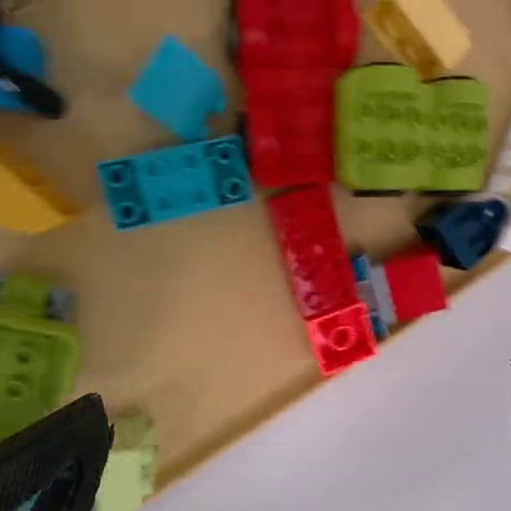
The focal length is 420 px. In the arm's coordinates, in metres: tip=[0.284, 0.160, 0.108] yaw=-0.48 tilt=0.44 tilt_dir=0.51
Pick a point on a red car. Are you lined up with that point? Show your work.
Red car: pixel (295, 45)
Where the gripper would land: (247, 301)
Offset right in the picture ≈ 0.019 m
Offset up in the picture ≈ 0.123 m
Picture right, in the arm's axes = (cos(yaw), sin(yaw)) = (cos(-0.48), sin(-0.48)) = (0.887, -0.462)
Picture up, in the arm's axes = (-sin(yaw), cos(yaw)) = (0.462, 0.887)
Move = offset right · picture right + offset up · picture up = 0.019 · (0.887, -0.462) + 0.123 · (0.462, 0.887) = (0.074, 0.100) m
Goal = tip + move = (0.284, 0.160) + (0.074, 0.100) = (0.358, 0.260) m
Distance to move = √(0.074² + 0.100²) = 0.124 m
Lined up (within 0.02 m)? 0.124 ≥ 0.02, so no
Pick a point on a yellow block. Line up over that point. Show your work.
Yellow block: pixel (6, 193)
Where the gripper would land: (247, 301)
Offset right in the picture ≈ -0.098 m
Offset up in the picture ≈ 0.055 m
Picture right, in the arm's axes = (cos(yaw), sin(yaw)) = (cos(-0.48), sin(-0.48)) = (0.887, -0.462)
Picture up, in the arm's axes = (-sin(yaw), cos(yaw)) = (0.462, 0.887)
Move = offset right · picture right + offset up · picture up = -0.098 · (0.887, -0.462) + 0.055 · (0.462, 0.887) = (-0.062, 0.094) m
Goal = tip + move = (0.284, 0.160) + (-0.062, 0.094) = (0.222, 0.254) m
Distance to move = √((-0.062)² + 0.094²) = 0.113 m
Lined up before the move (within 0.02 m)? 0.113 ≥ 0.02, so no
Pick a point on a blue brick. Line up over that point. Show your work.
Blue brick: pixel (159, 186)
Where the gripper would land: (247, 301)
Offset right in the picture ≈ -0.042 m
Offset up in the picture ≈ 0.059 m
Picture right, in the arm's axes = (cos(yaw), sin(yaw)) = (cos(-0.48), sin(-0.48)) = (0.887, -0.462)
Picture up, in the arm's axes = (-sin(yaw), cos(yaw)) = (0.462, 0.887)
Move = offset right · picture right + offset up · picture up = -0.042 · (0.887, -0.462) + 0.059 · (0.462, 0.887) = (-0.010, 0.072) m
Goal = tip + move = (0.284, 0.160) + (-0.010, 0.072) = (0.274, 0.232) m
Distance to move = √((-0.010)² + 0.072²) = 0.073 m
Lined up before the move (within 0.02 m)? 0.073 ≥ 0.02, so no
